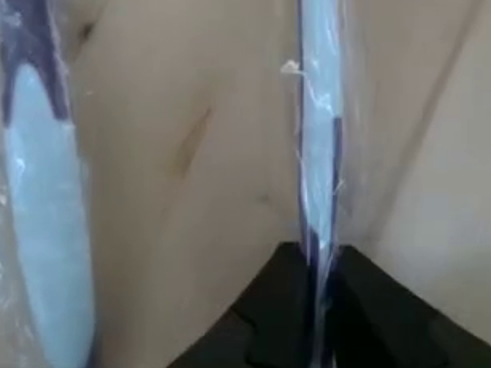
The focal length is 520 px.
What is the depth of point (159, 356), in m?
0.099
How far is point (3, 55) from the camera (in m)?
0.098
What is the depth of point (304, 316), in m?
0.075
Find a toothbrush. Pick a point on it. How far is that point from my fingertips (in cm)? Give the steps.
Where the fingertips would meet: at (318, 267), depth ≈ 10.9 cm
Toothbrush: at (42, 162), depth ≈ 9.7 cm
Ahead = object depth − fingertip depth = 9.7 − 10.9 = -1.2 cm
Right of the fingertips ≈ -5.3 cm
Down from the fingertips ≈ -2.1 cm
Total distance = √(ahead² + right² + down²) = √((-1.2)² + (-5.3)² + (-2.1)²) = 5.8 cm
